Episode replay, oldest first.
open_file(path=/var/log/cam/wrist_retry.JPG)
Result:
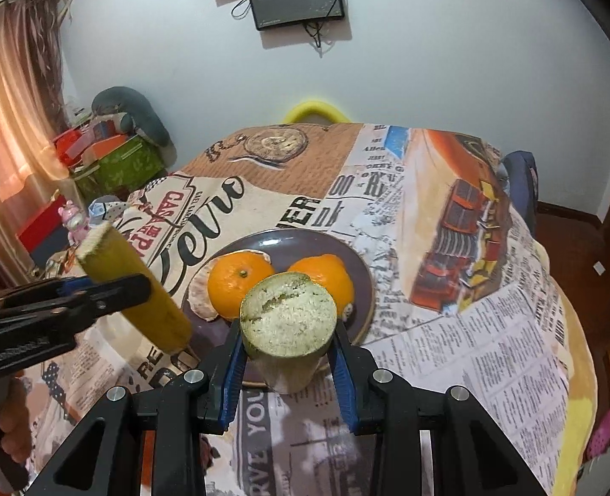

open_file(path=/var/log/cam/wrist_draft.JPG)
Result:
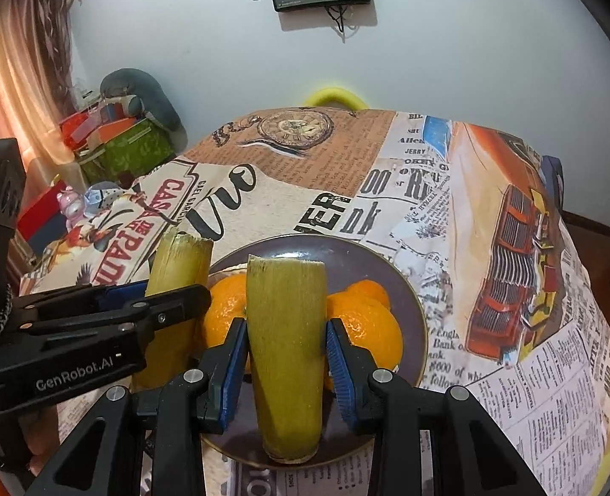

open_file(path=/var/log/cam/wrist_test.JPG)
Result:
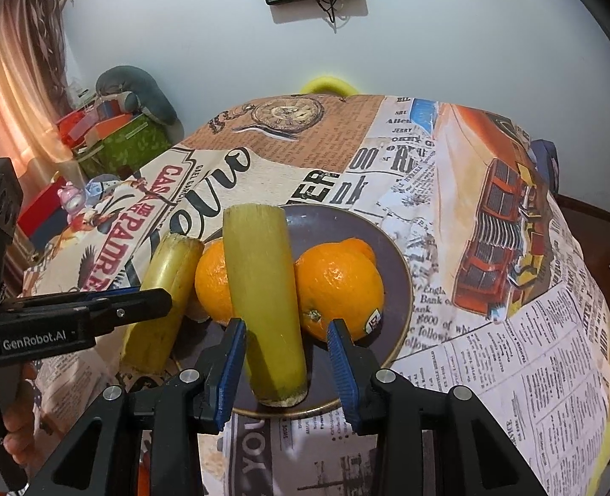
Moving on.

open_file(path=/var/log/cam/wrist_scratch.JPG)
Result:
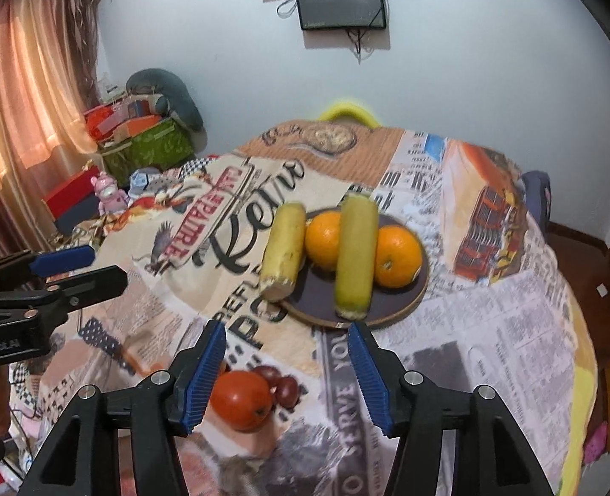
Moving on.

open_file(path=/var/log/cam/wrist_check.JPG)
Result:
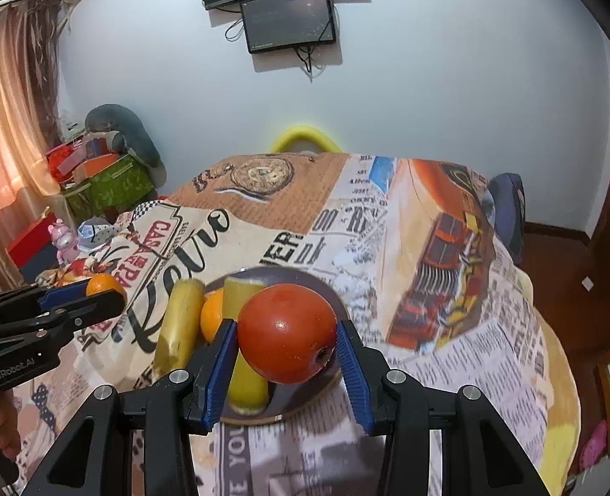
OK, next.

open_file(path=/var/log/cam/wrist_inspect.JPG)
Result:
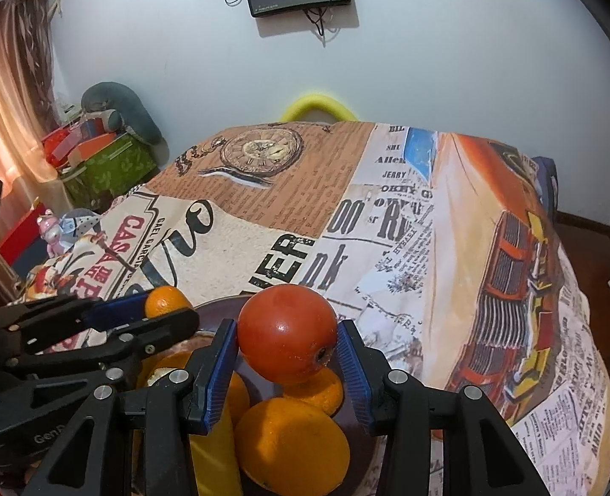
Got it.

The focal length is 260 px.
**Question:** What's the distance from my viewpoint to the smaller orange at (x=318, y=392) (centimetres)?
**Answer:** ~13.6 cm

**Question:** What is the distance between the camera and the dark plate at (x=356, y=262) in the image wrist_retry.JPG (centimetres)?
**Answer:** ~26.8 cm

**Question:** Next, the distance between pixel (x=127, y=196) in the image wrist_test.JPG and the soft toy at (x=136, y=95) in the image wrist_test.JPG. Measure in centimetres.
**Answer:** ~123.2 cm

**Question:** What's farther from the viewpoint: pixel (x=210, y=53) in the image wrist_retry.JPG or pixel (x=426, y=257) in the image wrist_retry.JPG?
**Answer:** pixel (x=210, y=53) in the image wrist_retry.JPG

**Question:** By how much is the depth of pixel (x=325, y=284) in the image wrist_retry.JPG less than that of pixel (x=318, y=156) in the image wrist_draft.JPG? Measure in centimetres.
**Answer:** 18.1 cm

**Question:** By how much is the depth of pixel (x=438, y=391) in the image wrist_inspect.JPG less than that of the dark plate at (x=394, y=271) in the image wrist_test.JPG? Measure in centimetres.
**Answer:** 12.0 cm

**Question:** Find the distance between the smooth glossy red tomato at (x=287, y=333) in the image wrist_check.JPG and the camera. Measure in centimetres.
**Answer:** ~10.3 cm

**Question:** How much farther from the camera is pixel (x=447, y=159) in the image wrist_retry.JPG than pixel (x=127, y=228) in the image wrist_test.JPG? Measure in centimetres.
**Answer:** 10.1 cm

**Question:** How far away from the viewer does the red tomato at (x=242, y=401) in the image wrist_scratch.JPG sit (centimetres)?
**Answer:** ~16.0 cm

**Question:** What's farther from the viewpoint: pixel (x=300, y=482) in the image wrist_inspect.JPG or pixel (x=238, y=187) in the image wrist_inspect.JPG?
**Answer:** pixel (x=238, y=187) in the image wrist_inspect.JPG

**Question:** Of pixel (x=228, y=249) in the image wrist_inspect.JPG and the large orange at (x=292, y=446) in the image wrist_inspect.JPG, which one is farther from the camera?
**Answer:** pixel (x=228, y=249) in the image wrist_inspect.JPG

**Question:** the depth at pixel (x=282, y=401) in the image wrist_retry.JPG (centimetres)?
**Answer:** ~18.2 cm

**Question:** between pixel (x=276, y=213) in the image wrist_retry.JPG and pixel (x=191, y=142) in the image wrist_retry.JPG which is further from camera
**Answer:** pixel (x=191, y=142) in the image wrist_retry.JPG

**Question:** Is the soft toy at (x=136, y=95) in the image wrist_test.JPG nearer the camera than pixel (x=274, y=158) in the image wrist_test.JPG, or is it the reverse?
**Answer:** pixel (x=274, y=158) in the image wrist_test.JPG

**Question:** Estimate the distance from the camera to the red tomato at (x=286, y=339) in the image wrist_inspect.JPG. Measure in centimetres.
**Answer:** ~10.1 cm

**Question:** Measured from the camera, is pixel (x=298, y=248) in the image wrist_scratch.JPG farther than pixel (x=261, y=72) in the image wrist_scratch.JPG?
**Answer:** no

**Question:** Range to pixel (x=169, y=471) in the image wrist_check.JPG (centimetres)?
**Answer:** ~3.6 cm

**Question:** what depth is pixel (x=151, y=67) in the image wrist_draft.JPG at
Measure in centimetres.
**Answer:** ~103.8 cm

